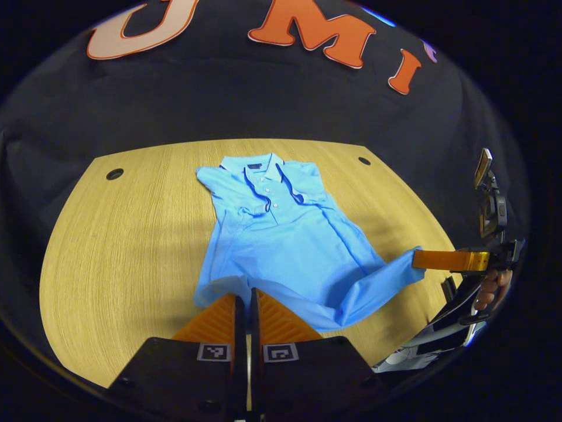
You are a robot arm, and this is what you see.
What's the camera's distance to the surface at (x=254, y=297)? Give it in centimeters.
approx. 12.8 centimeters
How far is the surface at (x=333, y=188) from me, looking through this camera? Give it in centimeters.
approx. 48.7 centimeters
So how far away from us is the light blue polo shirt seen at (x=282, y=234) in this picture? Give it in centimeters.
approx. 34.4 centimeters
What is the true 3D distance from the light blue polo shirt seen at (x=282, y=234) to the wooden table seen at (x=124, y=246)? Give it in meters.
approx. 0.302 meters
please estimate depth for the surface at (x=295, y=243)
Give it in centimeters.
approx. 33.6 centimeters
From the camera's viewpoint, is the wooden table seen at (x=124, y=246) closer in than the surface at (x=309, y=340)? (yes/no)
no
